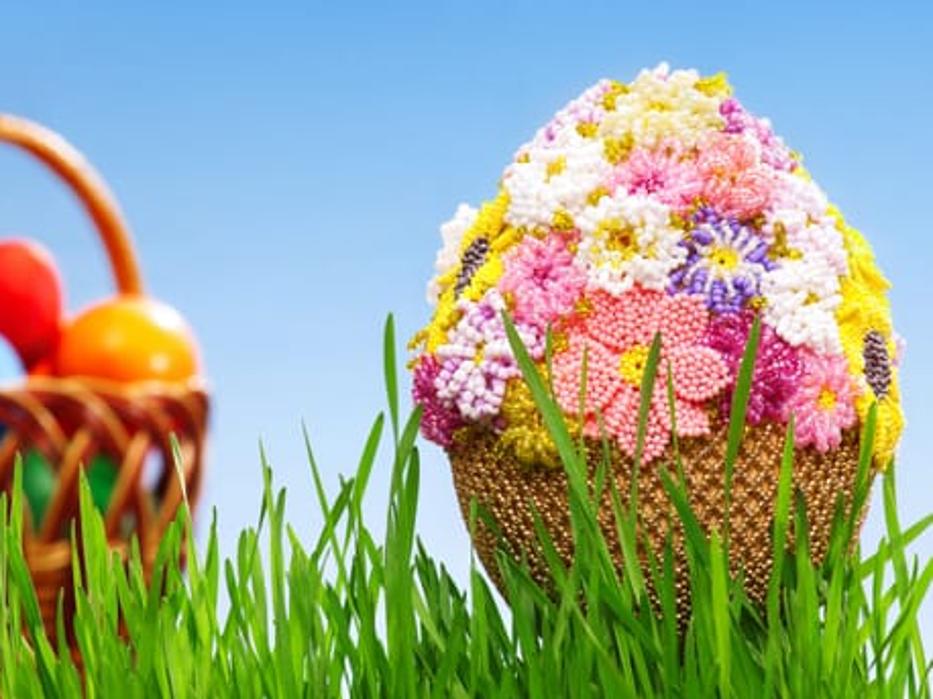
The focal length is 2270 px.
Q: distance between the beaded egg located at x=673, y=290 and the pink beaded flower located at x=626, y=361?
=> ~1.7 cm
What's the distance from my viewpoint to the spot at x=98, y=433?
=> Approximately 68.6 cm.
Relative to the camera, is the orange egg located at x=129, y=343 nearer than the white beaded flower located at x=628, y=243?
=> nope
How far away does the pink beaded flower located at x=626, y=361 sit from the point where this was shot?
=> 44.8 cm, roughly.
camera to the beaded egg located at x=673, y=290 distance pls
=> About 45.1 cm from the camera.
